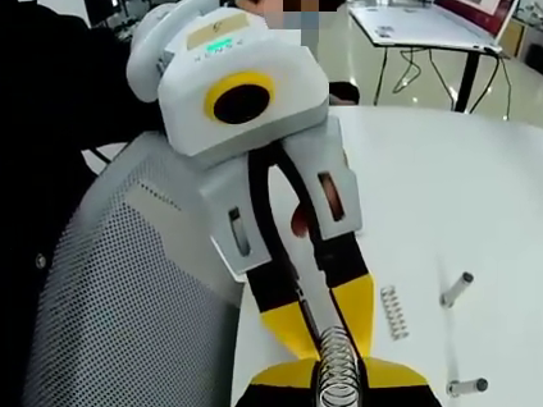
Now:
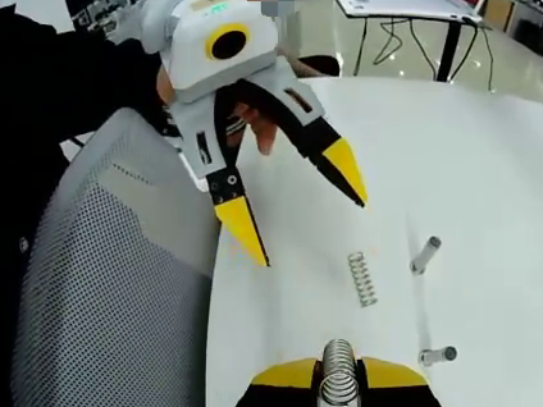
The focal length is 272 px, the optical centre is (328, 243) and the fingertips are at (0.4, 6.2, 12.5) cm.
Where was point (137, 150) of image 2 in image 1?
[166, 173]
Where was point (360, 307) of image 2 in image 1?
[392, 340]
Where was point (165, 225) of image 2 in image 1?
[192, 252]
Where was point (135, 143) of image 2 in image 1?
[164, 167]
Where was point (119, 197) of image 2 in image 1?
[147, 218]
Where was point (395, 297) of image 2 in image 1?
[425, 330]
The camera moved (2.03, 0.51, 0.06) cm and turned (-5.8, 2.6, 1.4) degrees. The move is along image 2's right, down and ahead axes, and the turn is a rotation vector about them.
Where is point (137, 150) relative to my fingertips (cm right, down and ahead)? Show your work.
Same point in image 1: (166, 173)
Lens distortion: too large to triangulate
Depth: about 20.6 cm
Right of the camera: about -18.6 cm
Down from the camera: about -9.1 cm
From the fingertips = (right, down, depth) - fingertips = (-18.6, -9.1, 20.6) - (0.4, 6.2, 12.5) = (-19.0, -15.3, 8.1) cm
Between the fingers? no
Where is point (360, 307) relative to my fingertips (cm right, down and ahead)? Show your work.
Same point in image 1: (392, 340)
Lens distortion: too large to triangulate
Depth: about 25.1 cm
Right of the camera: about 3.0 cm
Down from the camera: about 6.1 cm
From the fingertips = (right, down, depth) - fingertips = (3.0, 6.1, 25.1) - (0.4, 6.2, 12.5) = (2.6, -0.1, 12.6) cm
Between the fingers? no
